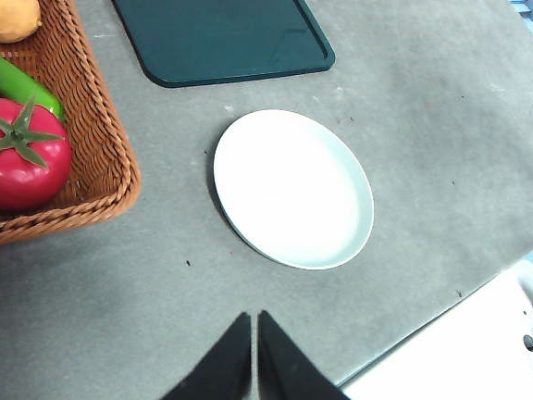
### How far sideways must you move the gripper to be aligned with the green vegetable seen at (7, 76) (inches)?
left 7.7 in

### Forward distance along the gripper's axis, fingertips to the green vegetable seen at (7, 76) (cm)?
roughly 24.7 cm

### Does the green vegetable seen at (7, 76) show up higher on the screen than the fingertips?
yes

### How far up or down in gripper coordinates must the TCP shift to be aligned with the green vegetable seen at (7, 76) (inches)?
up 2.5 in

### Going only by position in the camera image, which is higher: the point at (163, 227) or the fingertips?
the point at (163, 227)

